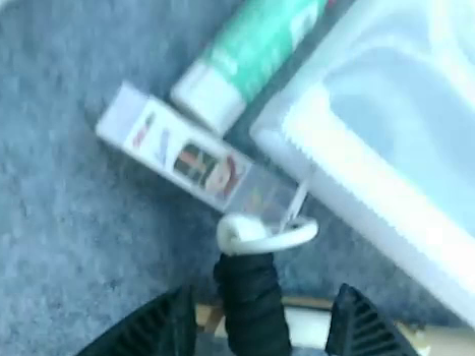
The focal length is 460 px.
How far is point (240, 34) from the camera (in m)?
0.135
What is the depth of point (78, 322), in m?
0.142
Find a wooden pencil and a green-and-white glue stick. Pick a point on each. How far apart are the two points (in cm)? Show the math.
Wooden pencil: at (459, 349), depth ~ 14.1 cm
Green-and-white glue stick: at (265, 39), depth ~ 13.6 cm
Difference across the image ~ 11.1 cm
Depth difference = 14.1 - 13.6 = 0.5 cm
Distance = sqrt(difference across the image**2 + depth difference**2) = sqrt(11.1**2 + 0.5**2) = 11.1 cm
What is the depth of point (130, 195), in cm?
14.2
